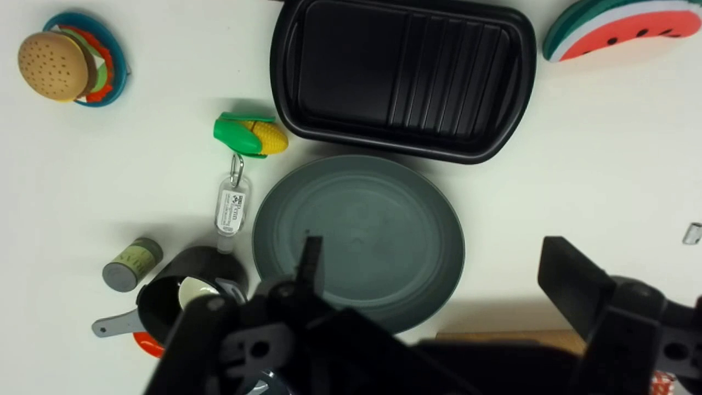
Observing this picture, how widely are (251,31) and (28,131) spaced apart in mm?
310

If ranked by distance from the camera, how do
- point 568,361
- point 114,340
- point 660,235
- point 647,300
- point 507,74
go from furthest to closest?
point 114,340
point 660,235
point 507,74
point 647,300
point 568,361

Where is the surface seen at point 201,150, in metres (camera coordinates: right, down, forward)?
(-0.179, -0.057, 0.478)

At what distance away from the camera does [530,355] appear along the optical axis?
3.64 inches

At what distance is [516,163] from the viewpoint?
0.448 meters

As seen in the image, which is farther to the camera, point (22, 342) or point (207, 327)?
point (22, 342)

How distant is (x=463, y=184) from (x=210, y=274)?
1.020 ft

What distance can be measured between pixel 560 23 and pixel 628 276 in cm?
31.9

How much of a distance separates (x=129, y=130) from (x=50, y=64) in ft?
0.340

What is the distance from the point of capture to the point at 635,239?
0.472 m

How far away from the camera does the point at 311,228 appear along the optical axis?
506 millimetres

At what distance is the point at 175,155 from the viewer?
0.484m

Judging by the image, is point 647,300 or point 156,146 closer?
point 647,300

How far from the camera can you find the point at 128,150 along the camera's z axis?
0.486m

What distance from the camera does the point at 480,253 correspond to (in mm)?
499

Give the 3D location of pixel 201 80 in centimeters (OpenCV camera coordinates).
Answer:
(-16.6, -13.0, 44.3)

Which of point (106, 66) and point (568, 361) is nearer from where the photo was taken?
point (568, 361)

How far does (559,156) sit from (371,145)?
207mm

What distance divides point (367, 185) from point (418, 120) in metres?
0.095

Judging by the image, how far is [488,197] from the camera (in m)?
0.468

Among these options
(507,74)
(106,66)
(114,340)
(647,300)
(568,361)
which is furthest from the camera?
(114,340)

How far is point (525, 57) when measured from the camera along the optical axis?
1.250ft

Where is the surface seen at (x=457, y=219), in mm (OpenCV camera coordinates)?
(117, 24, 450)
